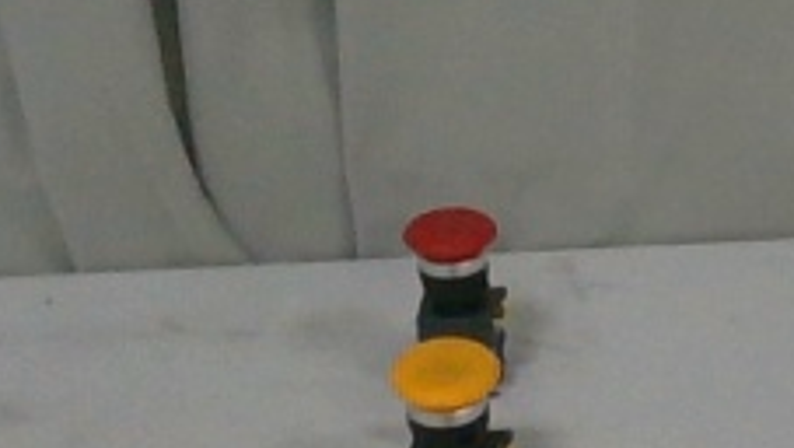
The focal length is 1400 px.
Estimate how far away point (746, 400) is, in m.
0.59
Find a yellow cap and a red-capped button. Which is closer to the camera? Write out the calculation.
Yellow cap: pixel (442, 376), depth ≈ 47.8 cm
Red-capped button: pixel (459, 232), depth ≈ 56.6 cm
Depths: 47.8 < 56.6
Closer to the camera: yellow cap
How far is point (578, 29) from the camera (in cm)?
62.6
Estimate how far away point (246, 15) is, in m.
0.61
